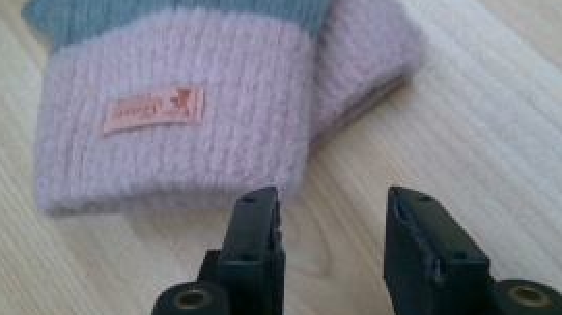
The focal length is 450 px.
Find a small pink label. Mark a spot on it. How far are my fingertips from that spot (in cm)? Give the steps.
Where the fingertips would meet: at (329, 218), depth ≈ 11.2 cm
Small pink label: at (171, 104), depth ≈ 11.9 cm
Forward = object depth − fingertip depth = 11.9 − 11.2 = 0.7 cm
Right of the fingertips ≈ -4.1 cm
Down from the fingertips ≈ -3.0 cm
Distance = √(forward² + right² + down²) = √(0.7² + (-4.1)² + (-3.0)²) = 5.1 cm
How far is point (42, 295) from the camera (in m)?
0.154
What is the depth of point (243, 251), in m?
0.074
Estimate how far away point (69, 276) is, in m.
0.153
